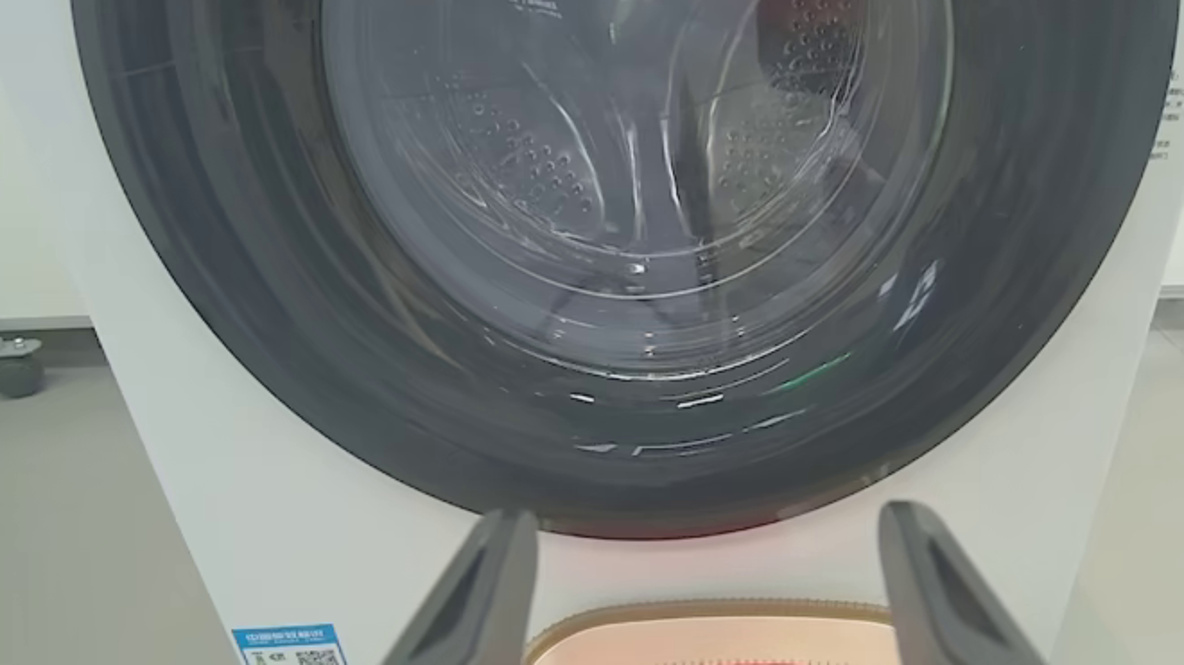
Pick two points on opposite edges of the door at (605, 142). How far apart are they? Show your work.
Real span: about 44.6 cm
Opposite edges: (104, 142), (1150, 142)
Span in pixels = 1150 - 104 = 1046 px
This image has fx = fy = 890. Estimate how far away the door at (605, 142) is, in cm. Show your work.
Depth = focal length * real span / span in pixels = 890 * 44.6 / 1046 = 37.9 cm
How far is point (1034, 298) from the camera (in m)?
0.413
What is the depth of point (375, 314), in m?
0.425
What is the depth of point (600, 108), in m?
0.445
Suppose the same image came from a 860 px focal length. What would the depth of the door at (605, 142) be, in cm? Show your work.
Depth = focal length * real span / span in pixels = 860 * 44.6 / 1046 = 36.7 cm
